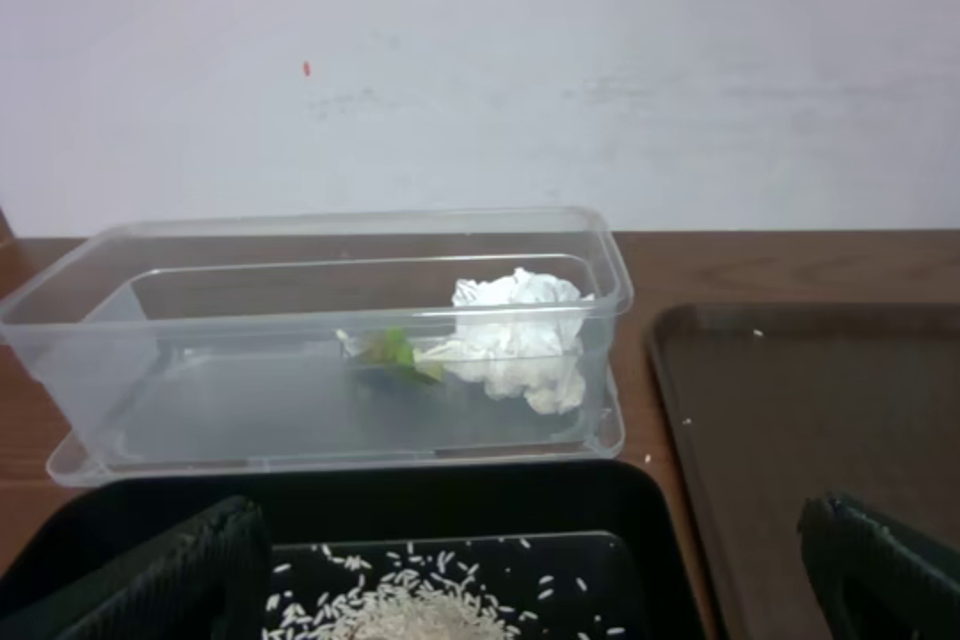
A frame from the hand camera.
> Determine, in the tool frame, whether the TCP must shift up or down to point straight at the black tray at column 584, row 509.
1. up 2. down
2
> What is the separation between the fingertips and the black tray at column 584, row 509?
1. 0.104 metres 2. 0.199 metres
2
